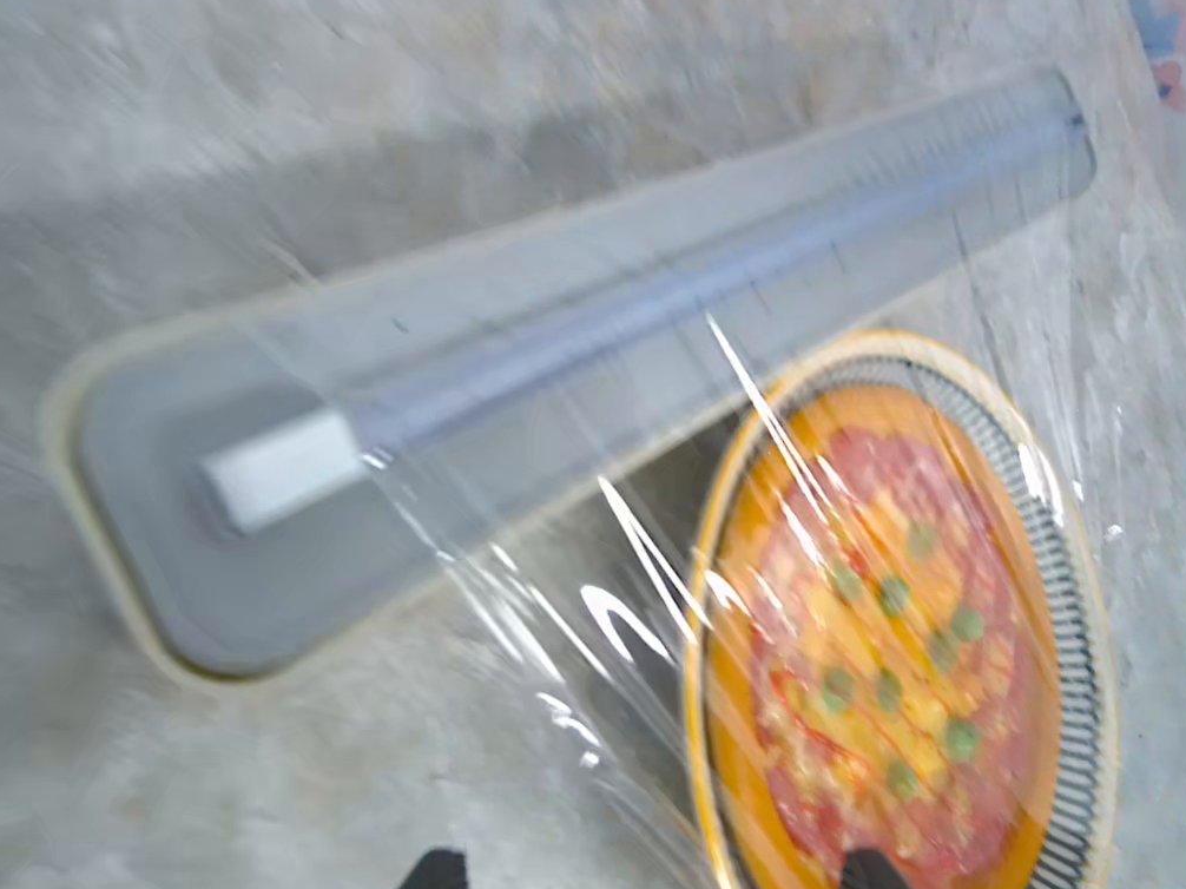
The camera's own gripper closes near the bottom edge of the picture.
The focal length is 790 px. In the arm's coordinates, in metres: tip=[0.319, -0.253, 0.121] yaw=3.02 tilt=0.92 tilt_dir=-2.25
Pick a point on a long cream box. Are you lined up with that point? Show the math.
Long cream box: pixel (582, 348)
Where the gripper would land if lowered straight down: (393, 778)
Offset right in the image ~ 0.012 m
Offset up in the image ~ 0.079 m
Image right, in the arm's axes = (cos(yaw), sin(yaw)) = (cos(3.02), sin(3.02)) = (-0.993, 0.121)
Image up, in the arm's axes = (-sin(yaw), cos(yaw)) = (-0.121, -0.993)
Move = offset right * image right + offset up * image up = 0.012 * (-0.993, 0.121) + 0.079 * (-0.121, -0.993) = (-0.021, -0.077) m
Goal = tip + move = (0.319, -0.253) + (-0.021, -0.077) = (0.298, -0.330) m
Length of the move = sqrt((-0.021)**2 + (-0.077)**2) = 0.080 m
Lined up (within 0.02 m)? 0.080 >= 0.02, so no
